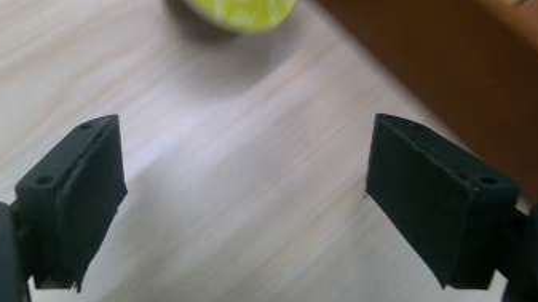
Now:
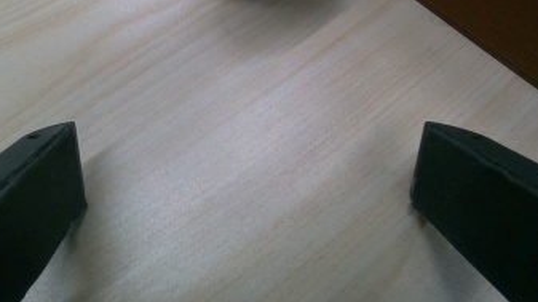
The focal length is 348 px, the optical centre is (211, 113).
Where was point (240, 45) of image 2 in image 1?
[200, 86]
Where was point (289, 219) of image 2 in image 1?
[238, 244]
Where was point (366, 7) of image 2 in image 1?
[312, 47]
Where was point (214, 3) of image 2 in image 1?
[174, 48]
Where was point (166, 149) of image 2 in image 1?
[136, 185]
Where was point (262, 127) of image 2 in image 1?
[218, 163]
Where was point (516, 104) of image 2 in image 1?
hidden
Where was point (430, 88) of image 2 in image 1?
[361, 125]
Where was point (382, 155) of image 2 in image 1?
[316, 187]
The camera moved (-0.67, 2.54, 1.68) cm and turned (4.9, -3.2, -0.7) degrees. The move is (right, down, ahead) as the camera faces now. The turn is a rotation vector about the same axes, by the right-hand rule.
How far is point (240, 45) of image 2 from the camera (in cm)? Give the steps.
In image 1: (200, 86)
Lens distortion: small
Corrected for the turn = (200, 86) rotated by (-4.9, 3.2, 0.7) degrees = (220, 116)
Disparity in y = 116 - 45 = 71 px
Pixels from centre = 116 - 113 = 3 px
Depth = (focal length * move down - pixels from centre * move ahead) / disparity = (348 * 2.54 - 3 * 1.68) / 71 = (883.92 - 5.04) / 71 = 878.88 / 71 = 12.4 cm
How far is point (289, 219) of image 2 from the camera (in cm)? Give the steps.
In image 1: (238, 244)
Lens distortion: small
Corrected for the turn = (238, 244) rotated by (-4.9, 3.2, 0.7) degrees = (257, 281)
Disparity in y = 281 - 219 = 62 px
Pixels from centre = 281 - 113 = 168 px
Depth = (focal length * move down - pixels from centre * move ahead) / disparity = (348 * 2.54 - 168 * 1.68) / 62 = (883.92 - 282.24) / 62 = 601.68 / 62 = 9.7 cm
